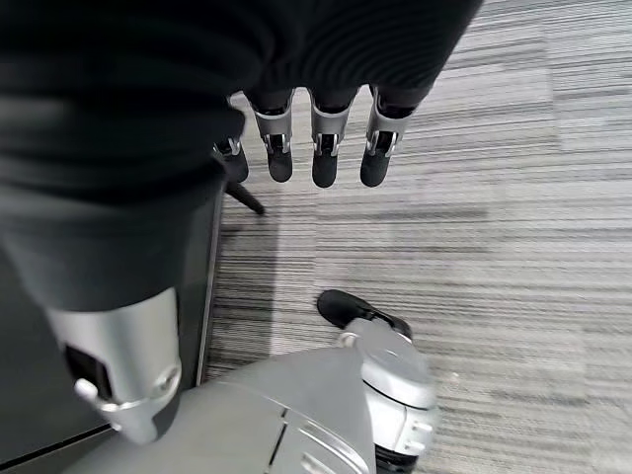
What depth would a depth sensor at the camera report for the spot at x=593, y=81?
56.5 cm.
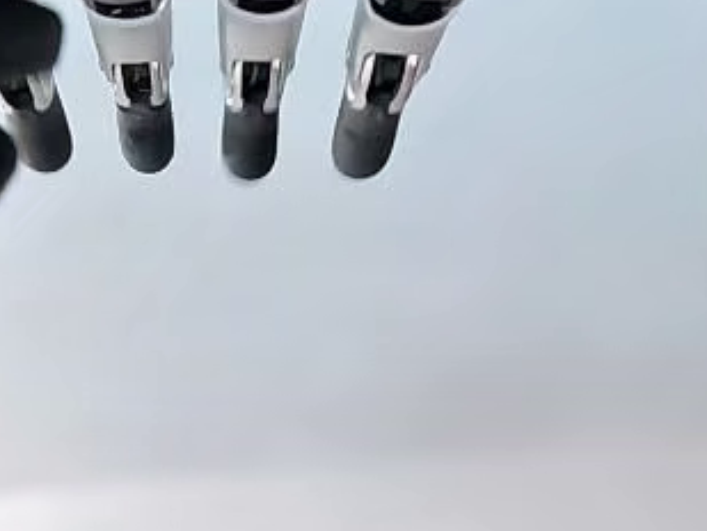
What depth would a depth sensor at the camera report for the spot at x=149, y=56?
12.9 cm.
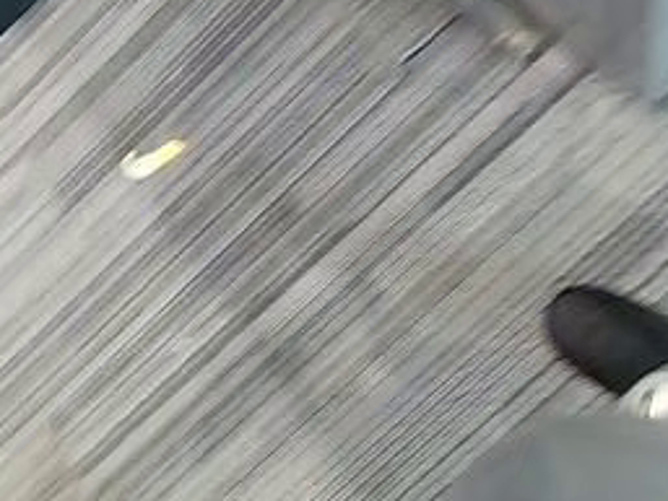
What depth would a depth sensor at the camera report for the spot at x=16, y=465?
77.9 cm.
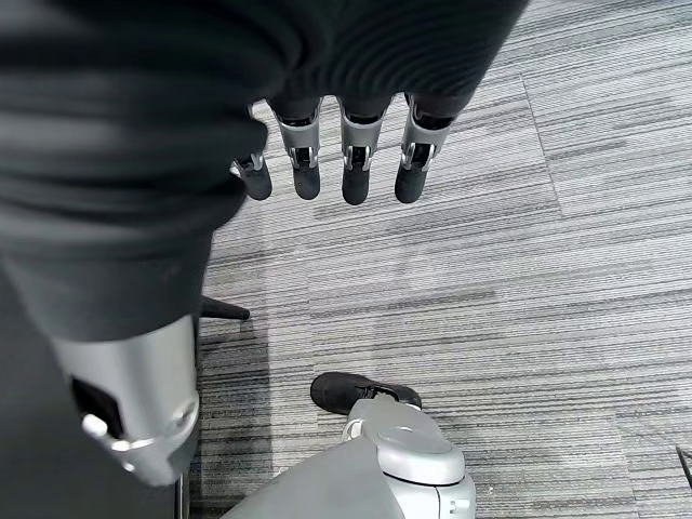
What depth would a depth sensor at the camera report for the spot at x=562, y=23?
63.1 cm.
